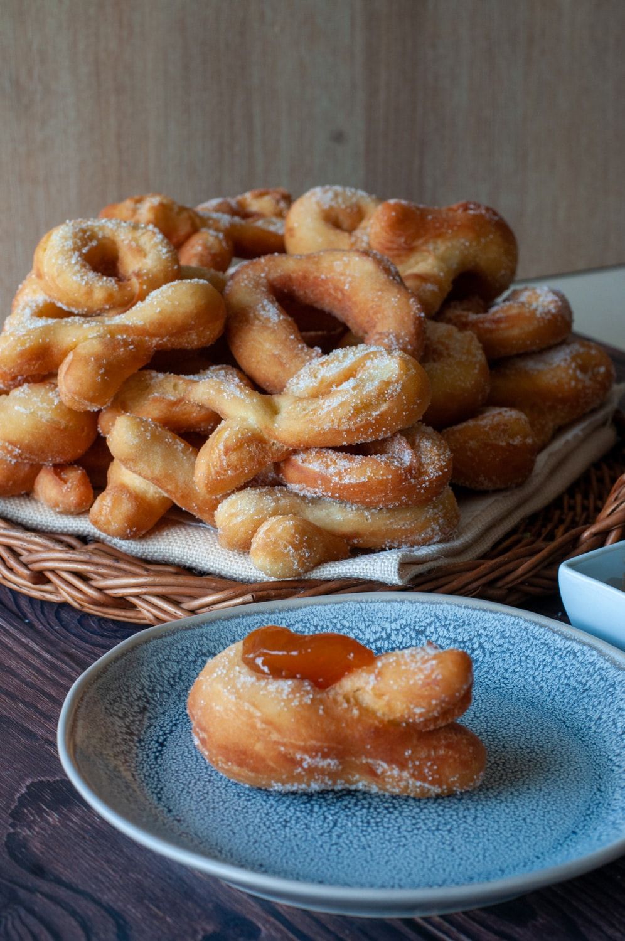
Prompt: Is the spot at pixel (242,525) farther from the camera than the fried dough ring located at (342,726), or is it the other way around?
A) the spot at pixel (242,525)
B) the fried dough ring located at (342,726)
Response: A) the spot at pixel (242,525)

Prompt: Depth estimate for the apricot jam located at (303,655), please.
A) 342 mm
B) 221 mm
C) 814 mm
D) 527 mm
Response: D) 527 mm

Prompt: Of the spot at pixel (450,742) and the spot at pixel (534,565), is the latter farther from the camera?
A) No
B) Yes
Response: B) Yes

